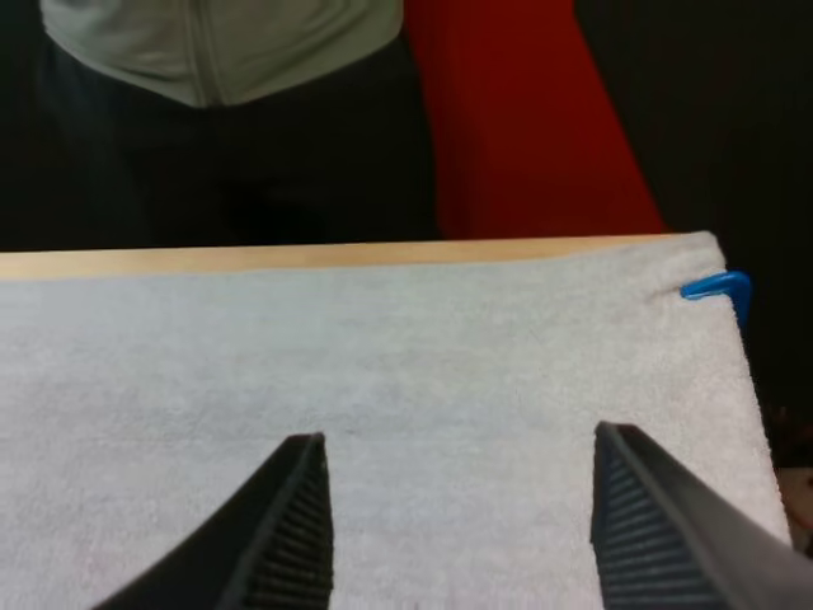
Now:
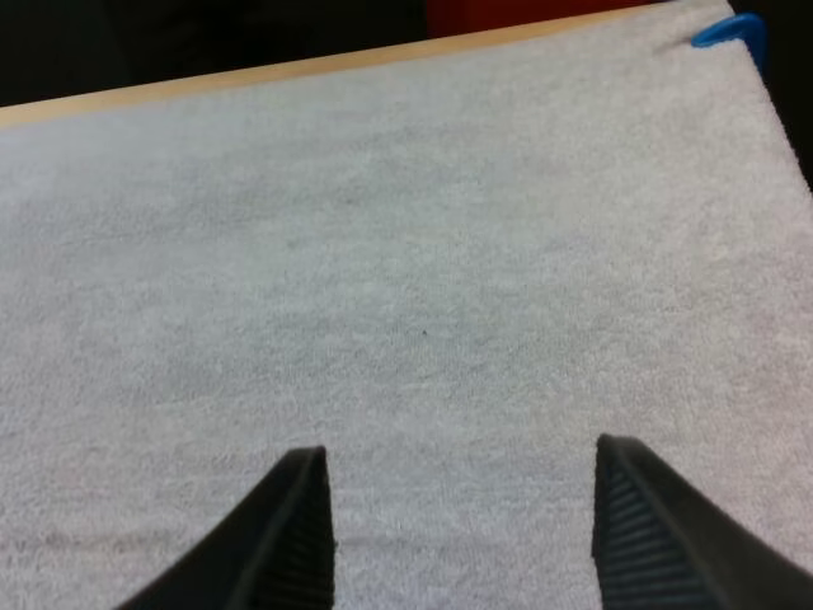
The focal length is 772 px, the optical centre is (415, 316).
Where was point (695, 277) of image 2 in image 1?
hidden
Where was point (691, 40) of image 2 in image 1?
[681, 289]
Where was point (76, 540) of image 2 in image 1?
out of view
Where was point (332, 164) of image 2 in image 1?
[339, 382]
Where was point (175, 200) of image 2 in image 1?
[188, 402]
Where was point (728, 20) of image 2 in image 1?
[719, 277]
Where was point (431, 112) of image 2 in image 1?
[435, 334]
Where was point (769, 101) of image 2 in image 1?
[747, 376]
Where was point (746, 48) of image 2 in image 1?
[731, 307]
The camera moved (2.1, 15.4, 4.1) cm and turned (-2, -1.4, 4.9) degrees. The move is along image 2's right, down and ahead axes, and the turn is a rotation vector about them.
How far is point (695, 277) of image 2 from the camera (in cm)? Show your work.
Same point in image 1: hidden, so can't triangulate
Estimated depth: about 44.1 cm
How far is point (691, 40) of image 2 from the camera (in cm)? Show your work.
Same point in image 1: (681, 289)
Lens distortion: small
Without the rotation = (681, 289) rotated by (2, 1.4, -4.9) degrees = (698, 238)
Parallax in y = 238 - 40 = 198 px
Pixels from centre = 238 - 316 = -78 px
Depth = (focal length * move down - pixels from centre * move ahead) / parallax = (772 * 15.4 - (-78) * 4.1) / 198 = (11888.8 - (-319.8)) / 198 = 12208.6 / 198 = 61.7 cm
